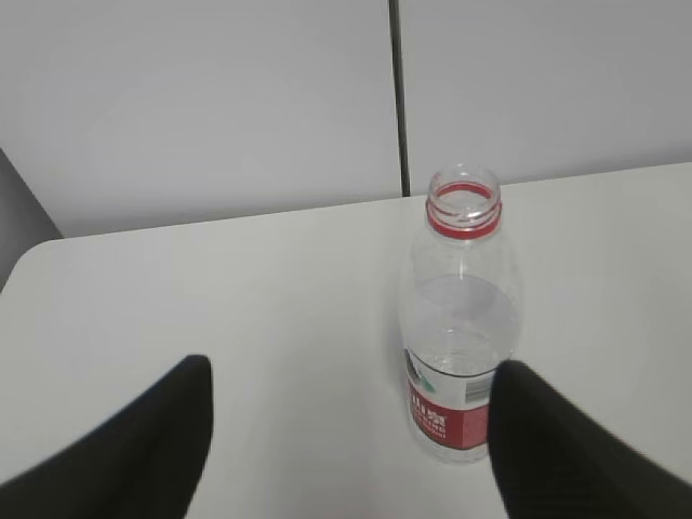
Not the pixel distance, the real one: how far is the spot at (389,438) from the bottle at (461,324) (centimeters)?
In the real scene, the spot at (389,438) and the bottle at (461,324) are separated by 15.6cm, point to point.

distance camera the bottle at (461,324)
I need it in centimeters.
The camera sees the bottle at (461,324) at a depth of 24.8cm.

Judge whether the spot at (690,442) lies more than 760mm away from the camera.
No

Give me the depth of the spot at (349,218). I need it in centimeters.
The spot at (349,218) appears at a camera distance of 53.6cm.

